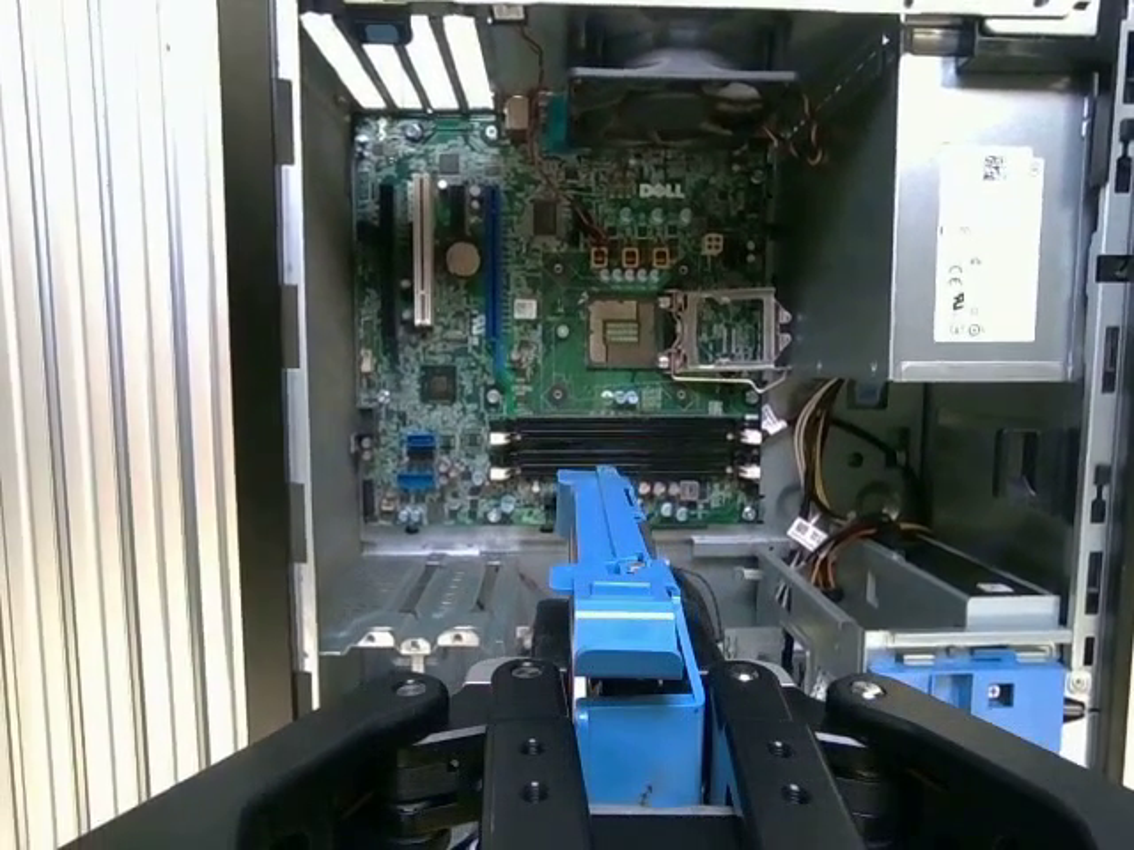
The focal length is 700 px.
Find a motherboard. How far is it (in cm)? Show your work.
Pixel: (564, 309)
Endpoints: (357, 323), (776, 323)
Size in the image = 776 - 357 = 419 px
Physical size ≈ 24.6 cm
Distance from the camera = focal length × physical size / size in the image = 700 × 24.6 / 419 = 41.1 cm
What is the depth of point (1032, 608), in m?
0.29
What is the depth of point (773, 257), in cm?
41.9
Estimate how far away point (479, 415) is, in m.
0.42
